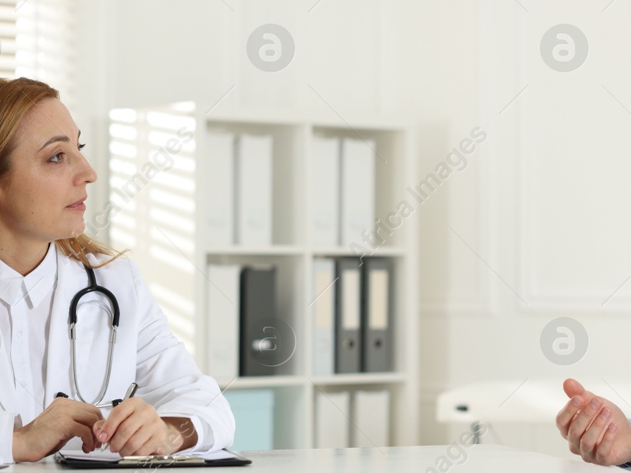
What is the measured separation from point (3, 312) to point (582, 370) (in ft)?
7.67

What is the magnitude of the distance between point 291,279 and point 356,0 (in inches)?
48.7

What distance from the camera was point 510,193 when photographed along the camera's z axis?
158 inches

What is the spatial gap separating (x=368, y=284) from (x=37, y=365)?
2.07 metres

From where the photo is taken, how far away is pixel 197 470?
152 cm

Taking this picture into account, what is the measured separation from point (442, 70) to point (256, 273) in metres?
1.17

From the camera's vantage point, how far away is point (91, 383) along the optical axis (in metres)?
2.00

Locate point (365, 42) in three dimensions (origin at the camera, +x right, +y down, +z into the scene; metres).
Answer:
(0.21, -0.81, 4.37)

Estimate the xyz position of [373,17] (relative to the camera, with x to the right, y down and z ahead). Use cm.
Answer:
(24, -91, 436)

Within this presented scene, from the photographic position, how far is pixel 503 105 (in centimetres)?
402

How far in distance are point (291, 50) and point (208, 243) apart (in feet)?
3.31

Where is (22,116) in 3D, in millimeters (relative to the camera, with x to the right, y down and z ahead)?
(-563, -233, 2102)

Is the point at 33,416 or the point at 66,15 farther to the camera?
the point at 66,15

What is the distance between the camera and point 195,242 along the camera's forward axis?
364 centimetres

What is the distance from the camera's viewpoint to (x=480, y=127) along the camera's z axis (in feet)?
13.4

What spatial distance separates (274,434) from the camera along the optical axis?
3982 millimetres

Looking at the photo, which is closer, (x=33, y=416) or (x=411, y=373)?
(x=33, y=416)

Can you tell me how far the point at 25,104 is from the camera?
210cm

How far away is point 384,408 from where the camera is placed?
4.01 m

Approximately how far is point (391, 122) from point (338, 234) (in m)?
0.47

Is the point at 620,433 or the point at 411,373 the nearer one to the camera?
the point at 620,433
